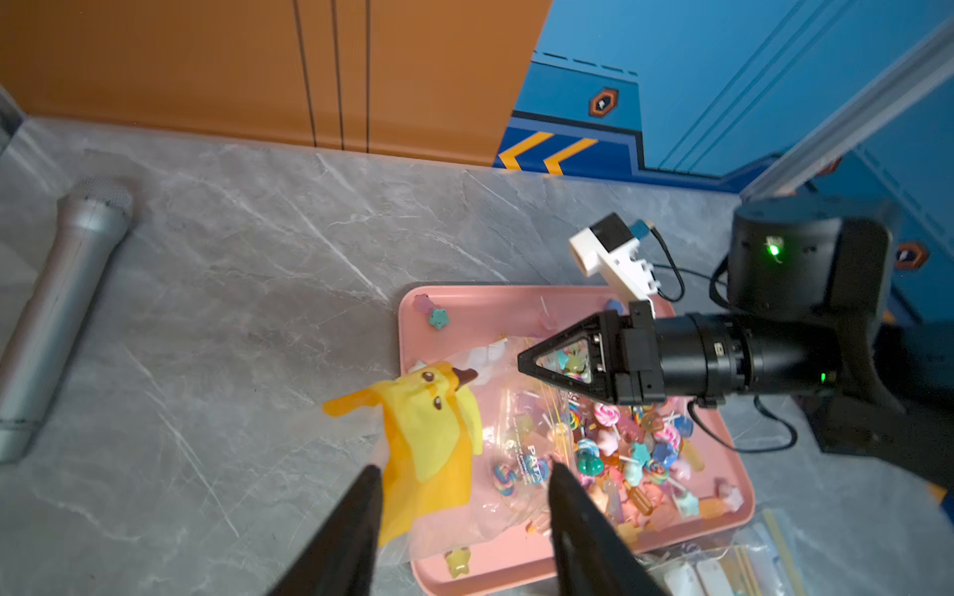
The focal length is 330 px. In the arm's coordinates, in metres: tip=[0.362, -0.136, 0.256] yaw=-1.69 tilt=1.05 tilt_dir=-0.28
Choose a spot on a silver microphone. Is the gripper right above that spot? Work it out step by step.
Silver microphone: at (94, 209)
Spot straight below the gripper: (416, 496)
Error right in the picture ≈ -0.292 m
Error up in the picture ≈ 0.212 m
Picture right, in the arm's axes = (cos(yaw), sin(yaw)) = (cos(-1.69), sin(-1.69)) = (-0.119, -0.993)
Picture up, in the arm's axes = (-sin(yaw), cos(yaw)) = (0.993, -0.119)
Move = error right · picture right + error up · picture up = -0.292 · (-0.119, -0.993) + 0.212 · (0.993, -0.119) = (0.245, 0.265) m
Target = tip + move = (0.362, -0.136) + (0.245, 0.265) = (0.607, 0.129) m
Length of the move = √(0.245² + 0.265²) = 0.361 m
Lined up (within 0.02 m)? 0.361 ≥ 0.02, so no
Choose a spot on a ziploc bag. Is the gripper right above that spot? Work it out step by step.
Ziploc bag: at (475, 439)
Spot straight below the gripper: (416, 496)
Error right in the picture ≈ 0.035 m
Error up in the picture ≈ 0.029 m
Picture right, in the arm's axes = (cos(yaw), sin(yaw)) = (cos(-1.69), sin(-1.69)) = (-0.119, -0.993)
Picture up, in the arm's axes = (-sin(yaw), cos(yaw)) = (0.993, -0.119)
Move = error right · picture right + error up · picture up = 0.035 · (-0.119, -0.993) + 0.029 · (0.993, -0.119) = (0.025, -0.038) m
Target = tip + move = (0.362, -0.136) + (0.025, -0.038) = (0.387, -0.174) m
Length of the move = √(0.025² + (-0.038)²) = 0.045 m
Lined up (within 0.02 m)? 0.045 ≥ 0.02, so no
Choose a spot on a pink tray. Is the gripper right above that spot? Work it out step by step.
Pink tray: at (488, 311)
Spot straight below the gripper: (416, 496)
Error right in the picture ≈ 0.092 m
Error up in the picture ≈ 0.187 m
Picture right, in the arm's axes = (cos(yaw), sin(yaw)) = (cos(-1.69), sin(-1.69)) = (-0.119, -0.993)
Picture up, in the arm's axes = (-sin(yaw), cos(yaw)) = (0.993, -0.119)
Move = error right · picture right + error up · picture up = 0.092 · (-0.119, -0.993) + 0.187 · (0.993, -0.119) = (0.175, -0.114) m
Target = tip + move = (0.362, -0.136) + (0.175, -0.114) = (0.537, -0.250) m
Length of the move = √(0.175² + (-0.114)²) = 0.209 m
Lined up (within 0.02 m)? 0.209 ≥ 0.02, so no
